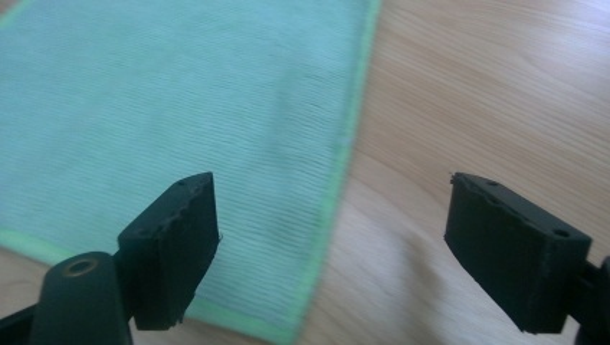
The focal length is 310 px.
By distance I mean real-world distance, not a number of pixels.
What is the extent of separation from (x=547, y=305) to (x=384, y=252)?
0.06 metres

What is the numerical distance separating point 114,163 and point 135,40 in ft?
0.29

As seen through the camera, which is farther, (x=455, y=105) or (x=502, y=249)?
(x=455, y=105)

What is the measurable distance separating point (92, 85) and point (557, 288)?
0.22 metres

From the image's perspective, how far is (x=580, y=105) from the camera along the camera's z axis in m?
0.15

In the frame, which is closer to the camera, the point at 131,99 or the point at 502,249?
the point at 502,249

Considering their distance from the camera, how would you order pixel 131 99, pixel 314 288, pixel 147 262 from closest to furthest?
1. pixel 147 262
2. pixel 314 288
3. pixel 131 99

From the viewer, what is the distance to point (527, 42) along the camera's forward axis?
16.9cm

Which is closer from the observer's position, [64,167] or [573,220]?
[573,220]

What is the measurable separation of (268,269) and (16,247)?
0.367ft

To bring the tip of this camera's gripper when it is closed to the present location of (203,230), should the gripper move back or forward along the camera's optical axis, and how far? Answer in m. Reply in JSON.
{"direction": "back", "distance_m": 0.032}

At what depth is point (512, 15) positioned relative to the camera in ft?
0.59

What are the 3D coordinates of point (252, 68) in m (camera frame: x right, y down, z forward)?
(-0.029, -0.058, 0.175)

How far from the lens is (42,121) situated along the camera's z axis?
16.8cm

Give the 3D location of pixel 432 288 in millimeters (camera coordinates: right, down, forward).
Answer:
(48, 44, 116)

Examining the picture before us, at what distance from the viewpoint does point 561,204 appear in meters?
0.13

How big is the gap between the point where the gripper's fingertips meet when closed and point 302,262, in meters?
0.03

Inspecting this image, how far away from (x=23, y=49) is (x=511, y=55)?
0.955 ft

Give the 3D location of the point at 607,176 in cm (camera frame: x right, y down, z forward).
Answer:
(12.8, 0.2, 13.1)

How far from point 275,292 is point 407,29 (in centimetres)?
15.9

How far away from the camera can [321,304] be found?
0.12 m

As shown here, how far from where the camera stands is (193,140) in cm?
15.5

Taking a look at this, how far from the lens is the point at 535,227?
63 millimetres

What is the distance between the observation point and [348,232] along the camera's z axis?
0.421ft

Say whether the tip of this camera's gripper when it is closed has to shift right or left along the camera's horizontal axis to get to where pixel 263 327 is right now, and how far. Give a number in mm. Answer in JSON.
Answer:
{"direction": "left", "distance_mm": 24}

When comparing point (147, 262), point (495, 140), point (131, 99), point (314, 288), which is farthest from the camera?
point (131, 99)

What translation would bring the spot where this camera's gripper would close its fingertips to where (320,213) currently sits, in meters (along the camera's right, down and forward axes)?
(-0.002, 0.011, 0.020)
